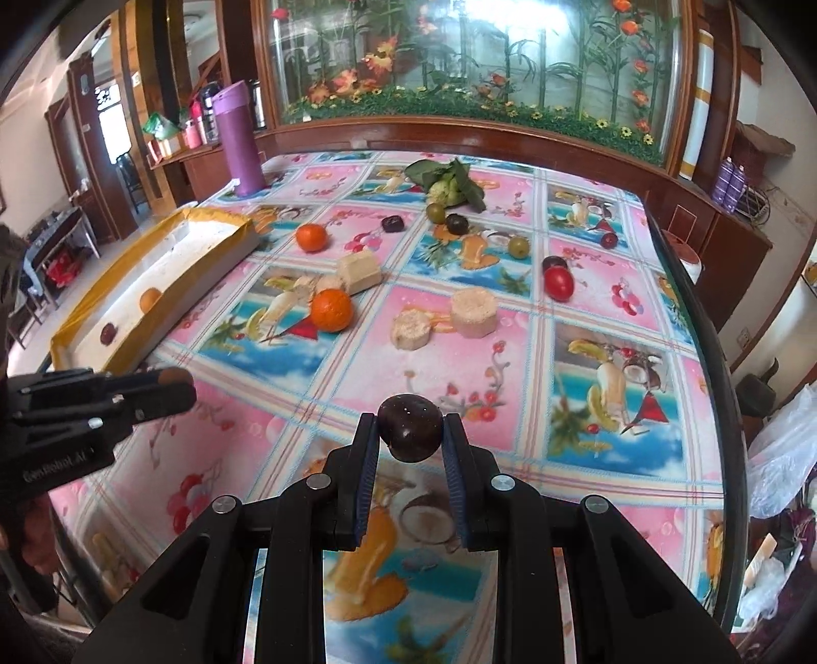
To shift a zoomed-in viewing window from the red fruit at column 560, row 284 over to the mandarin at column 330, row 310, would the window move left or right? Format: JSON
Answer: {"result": "left"}
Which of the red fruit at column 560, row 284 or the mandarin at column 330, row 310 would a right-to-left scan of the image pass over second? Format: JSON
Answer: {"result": "the mandarin"}
